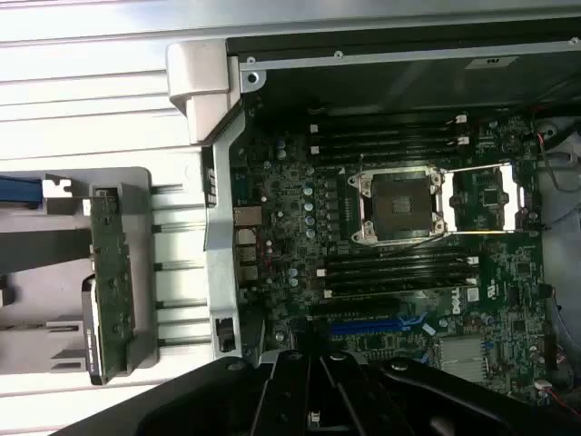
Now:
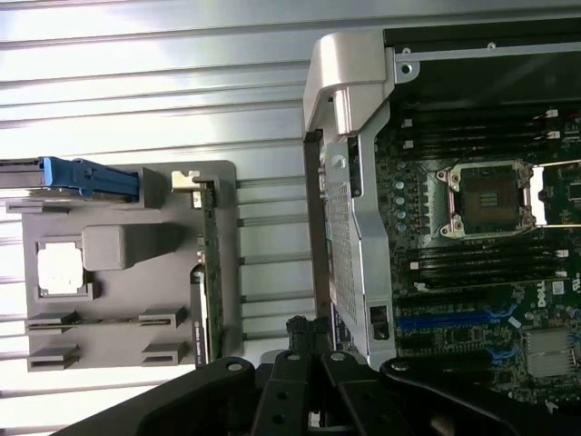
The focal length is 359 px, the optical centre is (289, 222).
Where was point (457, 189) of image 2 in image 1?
[368, 195]
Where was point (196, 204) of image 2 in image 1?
[86, 213]
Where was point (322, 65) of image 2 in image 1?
[170, 75]
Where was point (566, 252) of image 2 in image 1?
[475, 258]
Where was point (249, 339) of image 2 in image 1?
[166, 345]
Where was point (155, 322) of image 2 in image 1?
[63, 329]
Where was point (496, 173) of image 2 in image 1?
[408, 178]
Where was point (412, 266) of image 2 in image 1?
[319, 273]
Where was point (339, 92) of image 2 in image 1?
[188, 101]
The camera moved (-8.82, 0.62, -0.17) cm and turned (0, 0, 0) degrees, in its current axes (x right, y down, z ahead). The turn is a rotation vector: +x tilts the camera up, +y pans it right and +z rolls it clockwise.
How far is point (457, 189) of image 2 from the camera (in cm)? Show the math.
Same point in image 1: (368, 195)
Lens distortion: small
Corrected for the turn = (368, 195) rotated by (0, 0, 0) degrees = (368, 195)
Shift in x = 368 - 457 = -89 px
Pixels from centre = 368 - 289 = 79 px
Depth = (focal length * move right - pixels from centre * move ahead) / shift = (359 * (-8.82) - 79 * (-0.17)) / (-89) = (-3166.38 - (-13.43)) / (-89) = -3152.95 / (-89) = 35.4 cm
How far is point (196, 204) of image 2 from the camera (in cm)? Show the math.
Same point in image 1: (86, 213)
Lens distortion: small
Corrected for the turn = (86, 213) rotated by (0, 0, 0) degrees = (86, 213)
Shift in x = 86 - 196 = -110 px
Pixels from centre = 86 - 289 = -203 px
Depth = (focal length * move right - pixels from centre * move ahead) / shift = (359 * (-8.82) - (-203) * (-0.17)) / (-110) = (-3166.38 - 34.51) / (-110) = -3200.89 / (-110) = 29.1 cm
